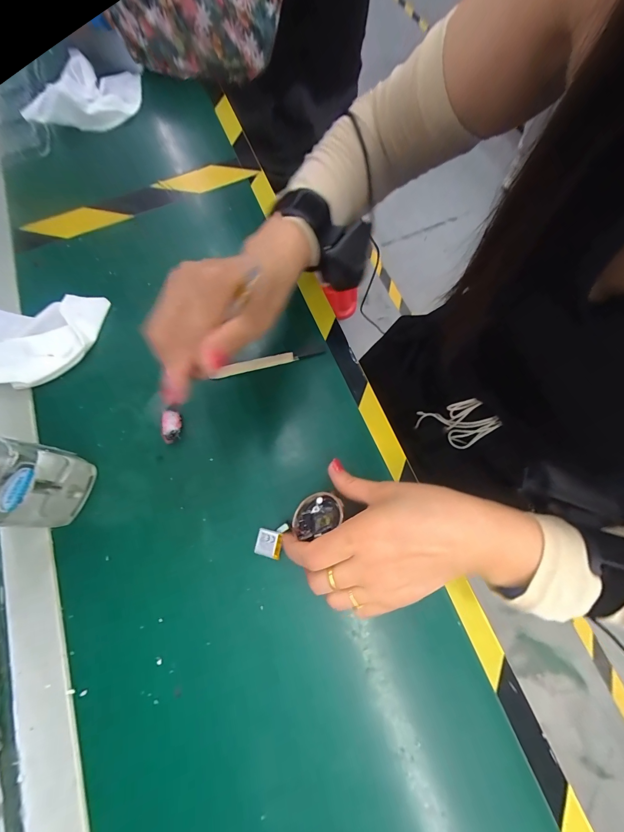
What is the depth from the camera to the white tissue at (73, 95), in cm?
43.0
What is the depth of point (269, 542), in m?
0.25
